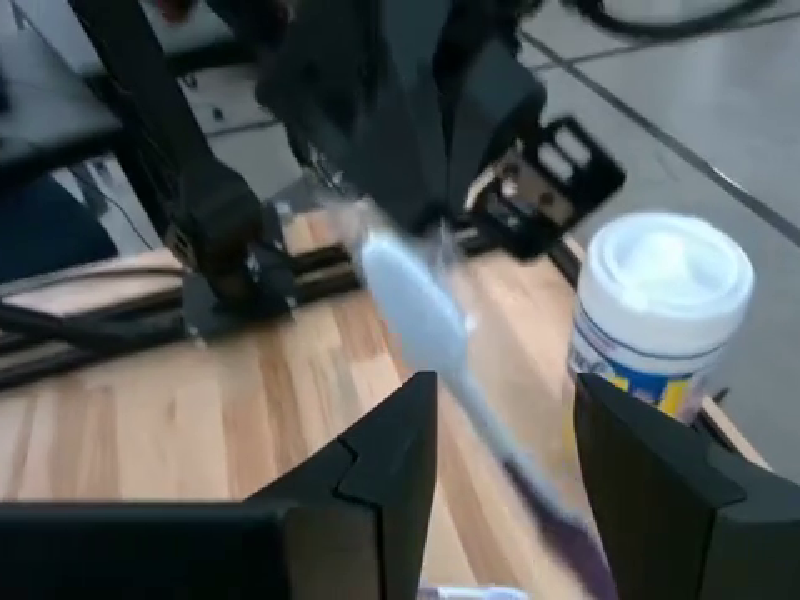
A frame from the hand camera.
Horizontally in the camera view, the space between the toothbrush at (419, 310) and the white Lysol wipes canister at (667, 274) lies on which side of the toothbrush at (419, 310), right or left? right
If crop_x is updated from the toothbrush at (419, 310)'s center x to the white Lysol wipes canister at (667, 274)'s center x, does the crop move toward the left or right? right
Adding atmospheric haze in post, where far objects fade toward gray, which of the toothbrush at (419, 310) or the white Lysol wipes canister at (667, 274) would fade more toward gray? the white Lysol wipes canister
